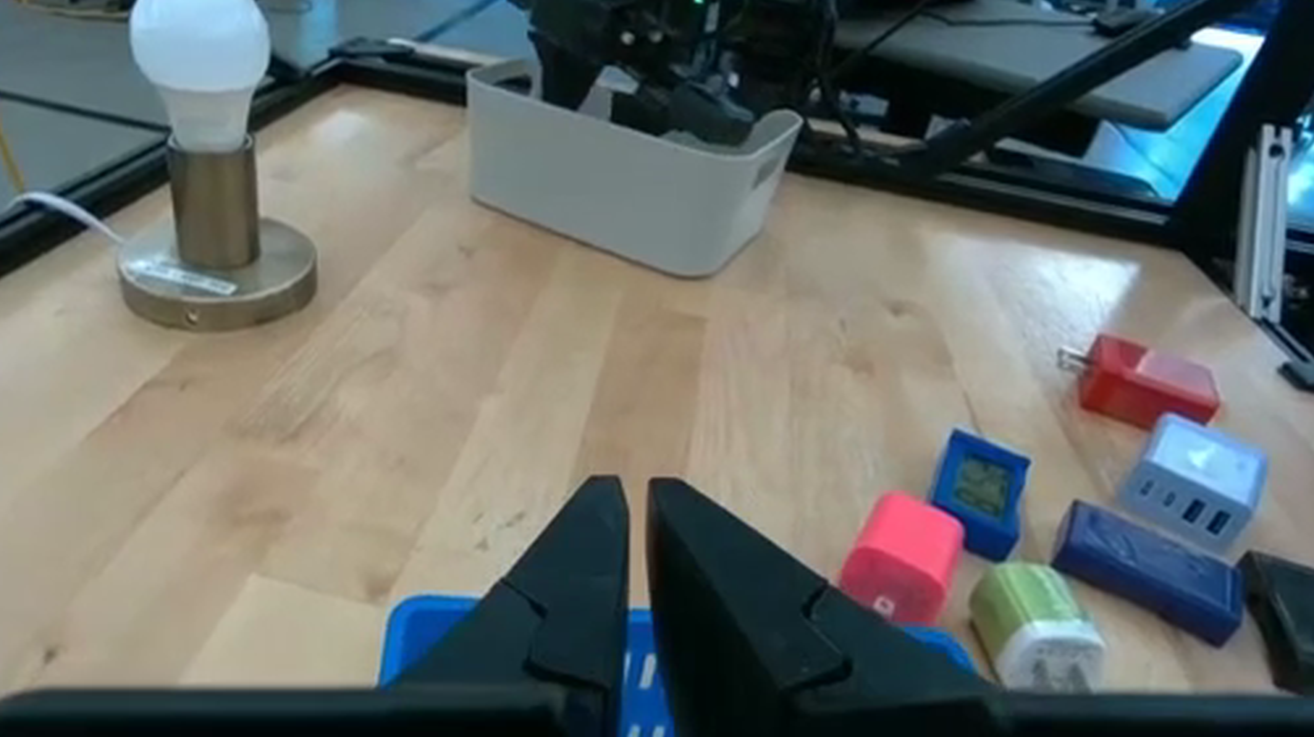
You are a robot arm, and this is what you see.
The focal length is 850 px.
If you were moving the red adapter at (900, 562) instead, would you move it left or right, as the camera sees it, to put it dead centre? Left
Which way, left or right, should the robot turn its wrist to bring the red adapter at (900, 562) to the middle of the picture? Right
